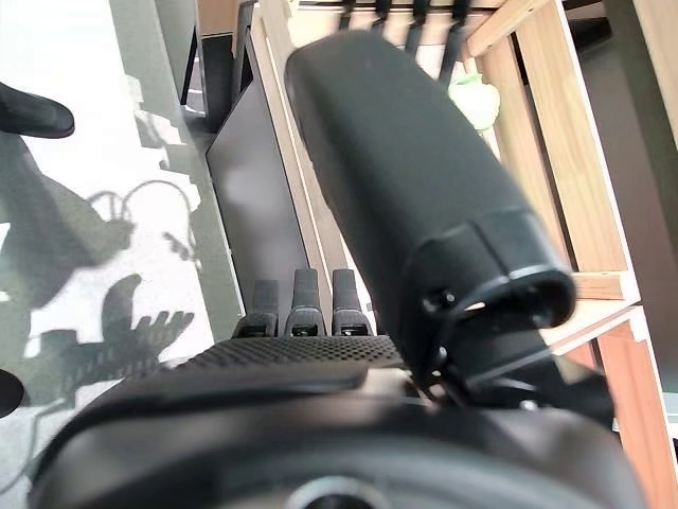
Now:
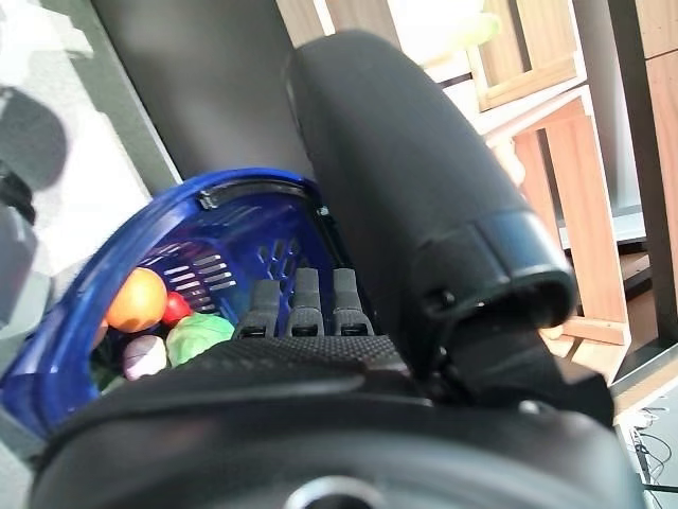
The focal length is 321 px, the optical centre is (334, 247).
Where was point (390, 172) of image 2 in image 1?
on the gripper
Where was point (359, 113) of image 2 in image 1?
on the gripper
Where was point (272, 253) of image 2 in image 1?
hidden
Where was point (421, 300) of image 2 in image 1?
on the gripper
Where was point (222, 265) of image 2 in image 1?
hidden
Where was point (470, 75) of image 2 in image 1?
hidden
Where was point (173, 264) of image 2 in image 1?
hidden
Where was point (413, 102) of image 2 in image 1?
on the gripper
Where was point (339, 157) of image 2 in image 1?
on the gripper
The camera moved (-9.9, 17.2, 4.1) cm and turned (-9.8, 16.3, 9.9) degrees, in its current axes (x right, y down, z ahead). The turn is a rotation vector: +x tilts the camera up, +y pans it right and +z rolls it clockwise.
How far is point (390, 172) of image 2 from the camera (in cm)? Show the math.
Same point in image 1: it moves with the camera, so can't triangulate
Depth ≈ 6.2 cm
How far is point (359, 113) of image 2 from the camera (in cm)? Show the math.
Same point in image 1: it moves with the camera, so can't triangulate
Depth ≈ 7.0 cm
